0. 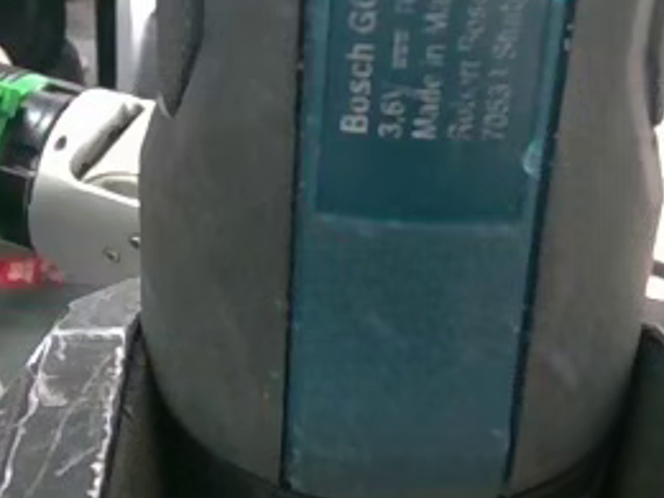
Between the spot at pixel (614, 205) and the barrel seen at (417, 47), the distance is 17 mm.
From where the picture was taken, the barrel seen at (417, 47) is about 58 mm away.
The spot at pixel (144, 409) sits 72 mm from the camera.
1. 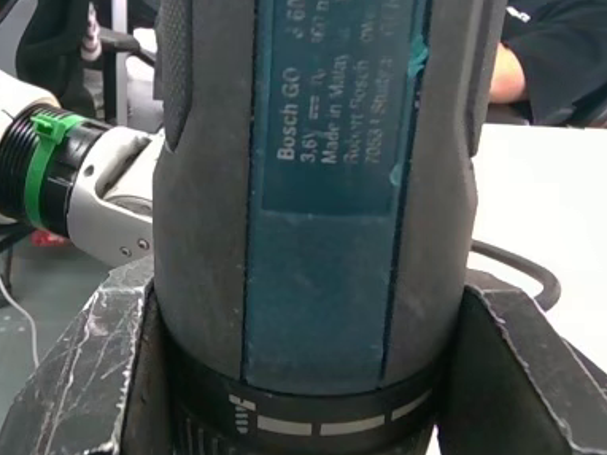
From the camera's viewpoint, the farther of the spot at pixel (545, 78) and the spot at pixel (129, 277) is the spot at pixel (545, 78).
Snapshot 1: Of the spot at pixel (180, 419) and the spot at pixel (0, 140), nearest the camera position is the spot at pixel (180, 419).
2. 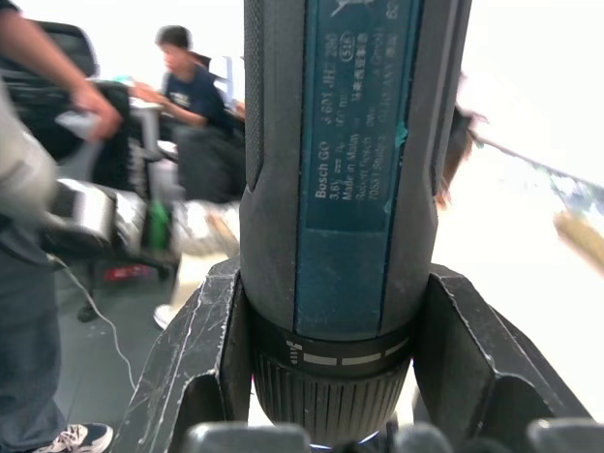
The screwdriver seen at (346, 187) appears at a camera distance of 59 mm.
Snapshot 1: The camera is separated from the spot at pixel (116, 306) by 71 mm.
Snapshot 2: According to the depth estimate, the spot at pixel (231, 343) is 62 mm from the camera.
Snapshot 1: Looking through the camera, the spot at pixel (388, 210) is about 63 mm away.
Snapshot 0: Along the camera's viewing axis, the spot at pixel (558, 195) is 62 mm out.
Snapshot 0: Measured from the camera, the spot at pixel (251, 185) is 63 mm away.
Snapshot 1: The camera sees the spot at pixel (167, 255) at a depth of 69 mm.
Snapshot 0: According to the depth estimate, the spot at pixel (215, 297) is 67 mm from the camera.
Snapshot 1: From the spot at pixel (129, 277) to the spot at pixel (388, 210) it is 34 mm.
